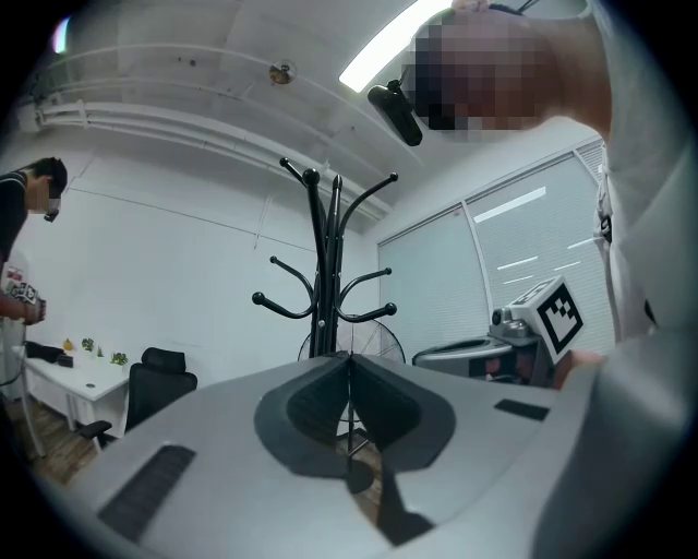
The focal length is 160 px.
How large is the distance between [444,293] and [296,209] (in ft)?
5.894

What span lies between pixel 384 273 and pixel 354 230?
1.885 m

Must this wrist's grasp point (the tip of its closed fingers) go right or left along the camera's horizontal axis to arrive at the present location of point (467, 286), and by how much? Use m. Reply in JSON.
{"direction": "right", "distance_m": 0.906}

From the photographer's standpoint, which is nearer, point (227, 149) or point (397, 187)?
point (227, 149)

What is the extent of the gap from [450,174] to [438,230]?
0.657 meters

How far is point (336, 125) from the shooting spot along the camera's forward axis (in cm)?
161.6

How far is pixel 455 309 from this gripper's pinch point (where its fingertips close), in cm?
134.8

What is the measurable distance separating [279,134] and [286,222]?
113.2 centimetres

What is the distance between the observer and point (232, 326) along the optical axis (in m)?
1.176

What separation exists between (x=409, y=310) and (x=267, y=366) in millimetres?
1380

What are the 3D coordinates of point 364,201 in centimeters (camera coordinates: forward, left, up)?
(184.7, -19.0, 91.0)

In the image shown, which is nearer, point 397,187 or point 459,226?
point 459,226

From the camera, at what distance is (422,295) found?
141.6 cm

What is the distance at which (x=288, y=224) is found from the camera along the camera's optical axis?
5.641 feet

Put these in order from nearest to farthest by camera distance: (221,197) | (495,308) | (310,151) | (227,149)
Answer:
1. (495,308)
2. (227,149)
3. (221,197)
4. (310,151)

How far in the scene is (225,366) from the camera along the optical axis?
105.2cm

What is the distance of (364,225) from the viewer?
2.343 metres

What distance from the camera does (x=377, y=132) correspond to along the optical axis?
1752 mm

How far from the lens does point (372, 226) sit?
2.206m

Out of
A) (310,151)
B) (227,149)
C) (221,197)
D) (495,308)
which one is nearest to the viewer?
(495,308)

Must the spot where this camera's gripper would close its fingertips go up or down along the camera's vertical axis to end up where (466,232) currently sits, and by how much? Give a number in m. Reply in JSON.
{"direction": "up", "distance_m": 0.438}

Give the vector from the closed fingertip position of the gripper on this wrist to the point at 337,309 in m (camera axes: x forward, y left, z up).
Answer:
(0.200, 0.029, -0.007)

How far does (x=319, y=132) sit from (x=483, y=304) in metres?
2.300

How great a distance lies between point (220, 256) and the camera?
4.089 ft

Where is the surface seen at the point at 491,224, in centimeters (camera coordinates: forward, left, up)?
(101.3, -110.8, 41.7)

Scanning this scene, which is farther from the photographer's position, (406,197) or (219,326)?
(406,197)

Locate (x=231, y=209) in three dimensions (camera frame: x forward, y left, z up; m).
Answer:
(1.381, 1.174, 0.692)
